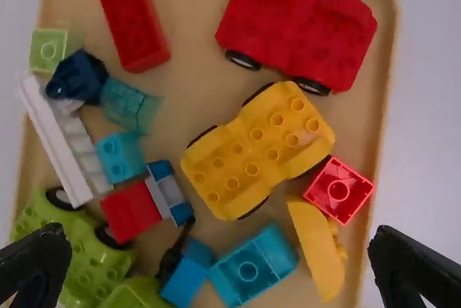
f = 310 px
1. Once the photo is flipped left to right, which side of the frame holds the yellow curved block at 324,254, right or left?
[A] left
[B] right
[A]
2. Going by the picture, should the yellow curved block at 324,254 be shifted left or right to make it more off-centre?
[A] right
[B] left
[A]
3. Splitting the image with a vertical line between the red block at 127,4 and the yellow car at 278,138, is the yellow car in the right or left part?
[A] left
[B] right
[B]
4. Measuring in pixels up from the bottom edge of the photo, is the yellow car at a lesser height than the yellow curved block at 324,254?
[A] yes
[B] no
[B]
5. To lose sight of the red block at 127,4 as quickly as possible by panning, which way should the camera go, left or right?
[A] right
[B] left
[A]
